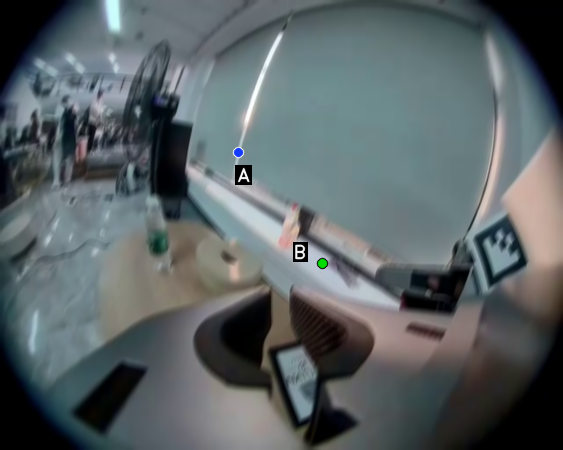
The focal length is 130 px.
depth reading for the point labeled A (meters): 1.336
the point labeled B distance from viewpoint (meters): 0.853
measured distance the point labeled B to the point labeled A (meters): 1.398
